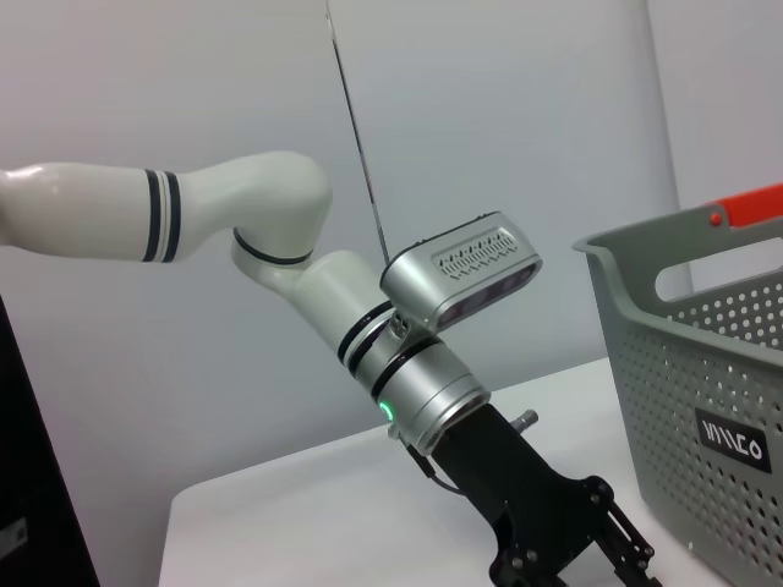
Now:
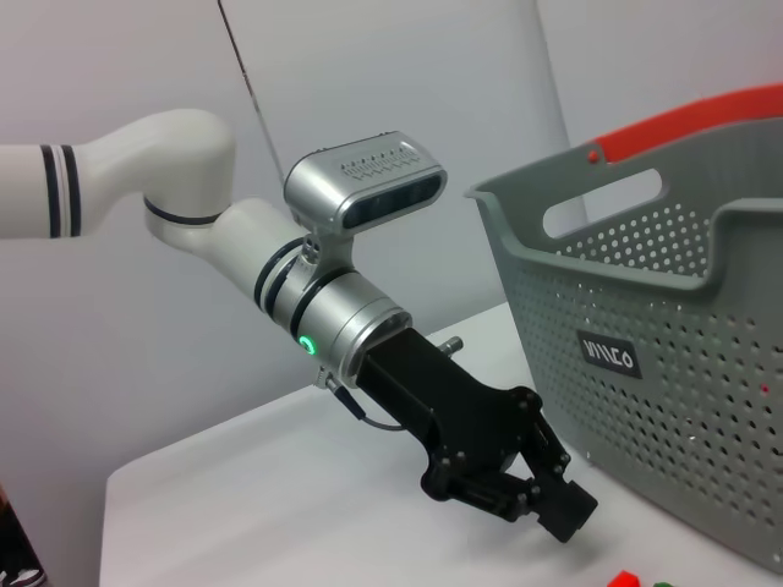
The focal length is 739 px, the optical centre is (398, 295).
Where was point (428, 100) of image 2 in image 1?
[532, 146]
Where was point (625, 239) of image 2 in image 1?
[744, 310]
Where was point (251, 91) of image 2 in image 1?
[355, 124]
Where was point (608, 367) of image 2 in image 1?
[730, 454]
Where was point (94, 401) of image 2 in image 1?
[168, 419]
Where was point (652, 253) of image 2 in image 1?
[772, 328]
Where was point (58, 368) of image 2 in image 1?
[137, 382]
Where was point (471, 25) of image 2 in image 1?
[584, 73]
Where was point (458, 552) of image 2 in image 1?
out of view
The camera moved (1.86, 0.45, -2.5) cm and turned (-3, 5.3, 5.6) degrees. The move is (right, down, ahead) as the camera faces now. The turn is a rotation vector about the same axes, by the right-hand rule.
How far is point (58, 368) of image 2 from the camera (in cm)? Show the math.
Match in image 1: (137, 382)
Lens distortion: small
Without the rotation = (137, 382) rotated by (3, -5.3, -5.6) degrees = (67, 375)
Parallax in x = 67 - 58 = 9 px, too small to triangulate
Depth ≈ 79.1 cm
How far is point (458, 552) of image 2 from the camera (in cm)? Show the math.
Match in image 1: out of view, so can't triangulate
Depth ≈ 46.5 cm
